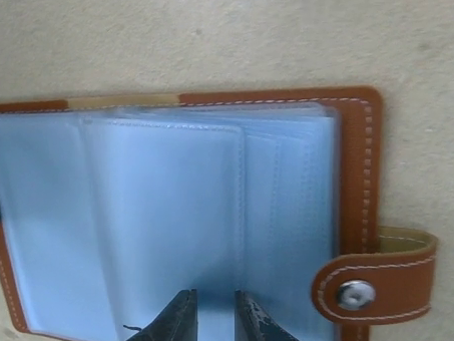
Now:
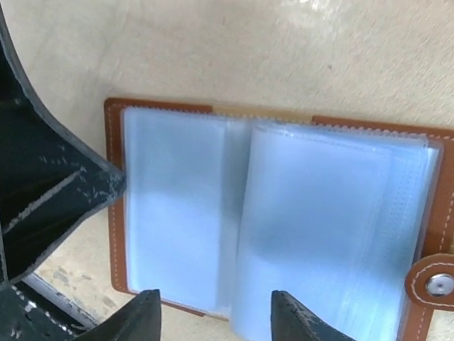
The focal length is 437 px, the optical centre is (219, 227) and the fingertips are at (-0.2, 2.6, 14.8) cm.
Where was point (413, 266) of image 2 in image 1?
[317, 273]
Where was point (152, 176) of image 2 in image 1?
[23, 195]
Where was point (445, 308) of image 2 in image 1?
[371, 323]
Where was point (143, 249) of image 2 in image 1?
[35, 282]
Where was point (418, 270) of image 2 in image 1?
[322, 278]
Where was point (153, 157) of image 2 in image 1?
[18, 173]
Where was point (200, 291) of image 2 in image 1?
[102, 325]
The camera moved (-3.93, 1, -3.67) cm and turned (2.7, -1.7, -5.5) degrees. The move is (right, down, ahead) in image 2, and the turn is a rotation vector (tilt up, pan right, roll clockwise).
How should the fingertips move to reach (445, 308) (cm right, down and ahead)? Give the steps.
Same point in image 1: (371, 323)
Lens distortion: small
Without the rotation = (371, 323) rotated by (-2.7, 1.7, 5.5) degrees = (376, 361)
Shift in x = 376 - 445 = -69 px
Pixels from centre = 376 - 219 = 157 px
Depth = (focal length · move right - pixels from centre · move ahead) / shift = (437 · (-3.93) - 157 · (-3.67)) / (-69) = (-1717.41 - (-576.19)) / (-69) = -1141.22 / (-69) = 16.5 cm
Right of the camera = (x - centre x) · depth / focal length = (445 - 219) · 16.5 / 437 = 8.5 cm
Down from the camera = (y - centre y) · depth / focal length = (308 - 227) · 16.5 / 437 = 3.1 cm
From the fingertips = (right, down, depth) - fingertips = (8.5, 3.1, 16.5) - (-0.2, 2.6, 14.8) = (8.7, 0.5, 1.7) cm
Would the fingertips close on that exact spot? no
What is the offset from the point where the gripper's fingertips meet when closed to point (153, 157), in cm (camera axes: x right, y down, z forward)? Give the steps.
Same point in image 1: (18, 173)
Lens distortion: small
Without the rotation = (18, 173) rotated by (-2.7, 1.7, 5.5) degrees = (40, 176)
Shift in x = 40 - 153 = -113 px
Pixels from centre = 40 - 219 = -179 px
Depth = (focal length · move right - pixels from centre · move ahead) / shift = (437 · (-3.93) - (-179) · (-3.67)) / (-113) = (-1717.41 - 656.93) / (-113) = -2374.34 / (-113) = 21.0 cm
Right of the camera = (x - centre x) · depth / focal length = (153 - 219) · 21.0 / 437 = -3.2 cm
Down from the camera = (y - centre y) · depth / focal length = (157 - 227) · 21.0 / 437 = -3.4 cm
From the fingertips = (right, down, depth) - fingertips = (-3.2, -3.4, 21.0) - (-0.2, 2.6, 14.8) = (-3.0, -6.0, 6.2) cm
Would the fingertips close on that exact spot? no
